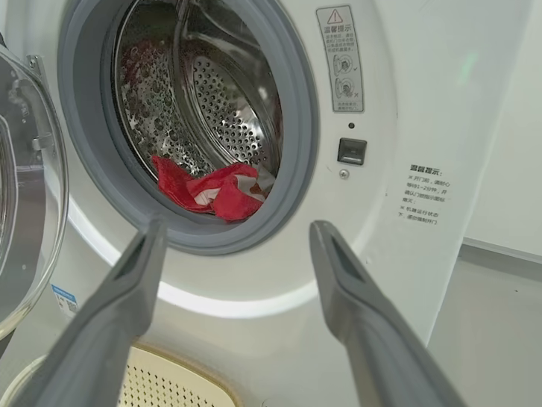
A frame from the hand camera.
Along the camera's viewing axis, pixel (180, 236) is 425 mm out.
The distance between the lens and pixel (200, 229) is 432 mm.
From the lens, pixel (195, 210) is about 482 mm away.
